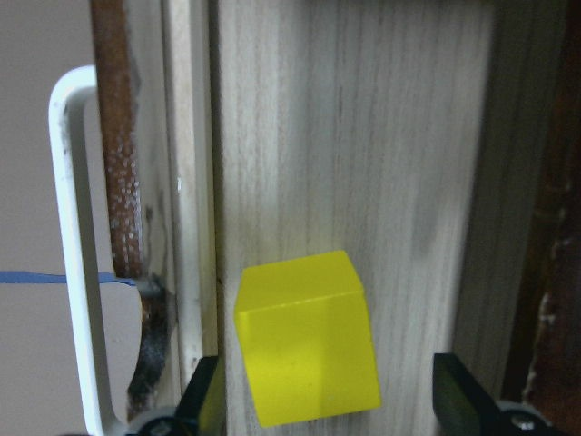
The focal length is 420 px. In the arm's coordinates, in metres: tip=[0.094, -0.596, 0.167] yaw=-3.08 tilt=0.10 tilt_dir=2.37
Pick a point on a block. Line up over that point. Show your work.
Block: pixel (301, 315)
Spot straight below the gripper: (325, 370)
Error right in the picture ≈ -0.009 m
Error up in the picture ≈ 0.023 m
Picture right, in the arm's axes = (cos(yaw), sin(yaw)) = (cos(-3.08), sin(-3.08)) = (-0.998, -0.062)
Picture up, in the arm's axes = (-sin(yaw), cos(yaw)) = (0.062, -0.998)
Move = error right · picture right + error up · picture up = -0.009 · (-0.998, -0.062) + 0.023 · (0.062, -0.998) = (0.010, -0.022) m
Target = tip + move = (0.094, -0.596) + (0.010, -0.022) = (0.104, -0.618) m
Length of the move = √(0.010² + (-0.022)²) = 0.024 m
Lined up before the move (within 0.02 m)? 0.024 ≥ 0.02, so no
